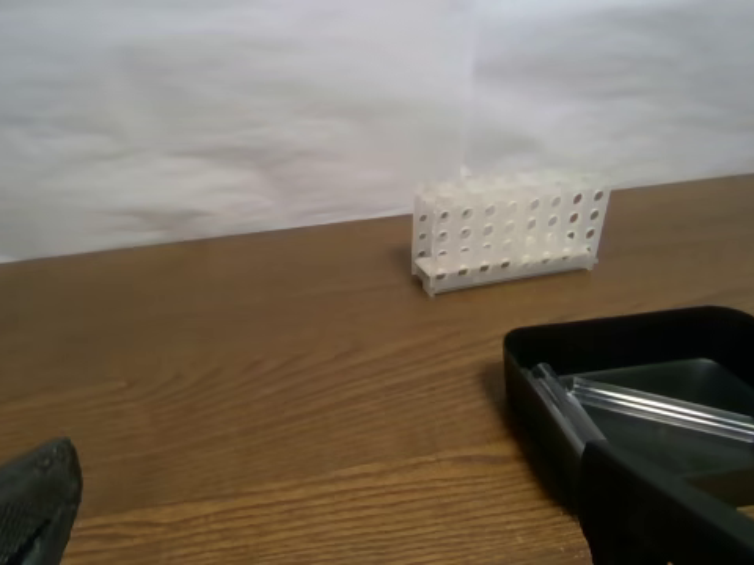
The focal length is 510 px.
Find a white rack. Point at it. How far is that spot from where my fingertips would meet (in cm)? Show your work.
Where the fingertips would meet: pixel (324, 472), depth ≈ 9.6 cm
White rack: pixel (508, 228), depth ≈ 47.2 cm
Forward = object depth − fingertip depth = 47.2 − 9.6 = 37.6 cm
Right of the fingertips ≈ 17.1 cm
Down from the fingertips ≈ -8.7 cm
Distance = √(forward² + right² + down²) = √(37.6² + 17.1² + (-8.7)²) = 42.2 cm
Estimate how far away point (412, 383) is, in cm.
37.7
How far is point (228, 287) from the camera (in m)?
0.517
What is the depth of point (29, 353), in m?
0.437
